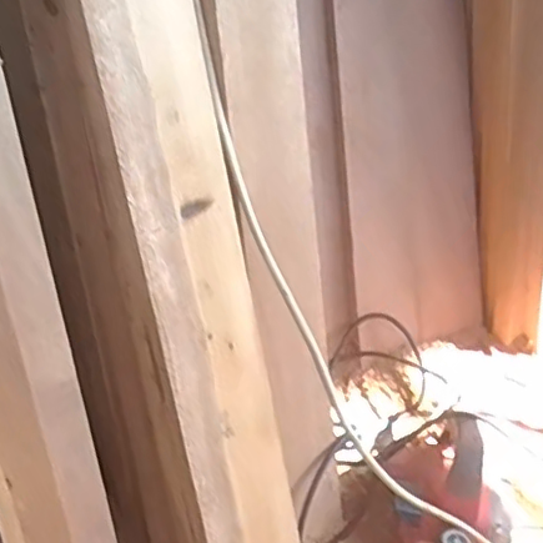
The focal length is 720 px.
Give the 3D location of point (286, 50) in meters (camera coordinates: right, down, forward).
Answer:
(0.015, -0.215, 0.705)

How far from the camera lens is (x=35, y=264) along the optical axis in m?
0.531

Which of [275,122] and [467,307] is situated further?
[467,307]

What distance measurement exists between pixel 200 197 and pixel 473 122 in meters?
0.637

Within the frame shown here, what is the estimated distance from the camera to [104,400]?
2.725 feet

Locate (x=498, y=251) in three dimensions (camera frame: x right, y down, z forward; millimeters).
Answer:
(356, -31, 1130)

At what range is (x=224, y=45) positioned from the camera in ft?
2.222

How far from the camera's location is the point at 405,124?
1102 mm

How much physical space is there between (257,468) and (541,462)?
450 millimetres

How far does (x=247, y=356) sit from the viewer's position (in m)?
0.706

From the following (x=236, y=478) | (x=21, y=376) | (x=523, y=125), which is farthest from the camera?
(x=523, y=125)

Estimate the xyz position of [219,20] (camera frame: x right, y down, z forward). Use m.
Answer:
(-0.049, -0.234, 0.677)

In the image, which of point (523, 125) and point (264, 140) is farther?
point (523, 125)

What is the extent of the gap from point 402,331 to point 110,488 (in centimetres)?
50.3

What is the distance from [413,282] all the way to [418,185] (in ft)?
0.498

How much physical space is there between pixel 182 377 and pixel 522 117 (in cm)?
68.5

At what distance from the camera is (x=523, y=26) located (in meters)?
1.027

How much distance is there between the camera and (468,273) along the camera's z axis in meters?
1.154

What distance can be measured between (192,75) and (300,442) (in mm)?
412

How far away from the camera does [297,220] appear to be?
0.756m

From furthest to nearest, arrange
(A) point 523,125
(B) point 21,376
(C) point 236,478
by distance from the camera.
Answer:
1. (A) point 523,125
2. (C) point 236,478
3. (B) point 21,376

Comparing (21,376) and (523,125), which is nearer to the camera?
(21,376)

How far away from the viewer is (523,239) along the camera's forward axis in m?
1.084
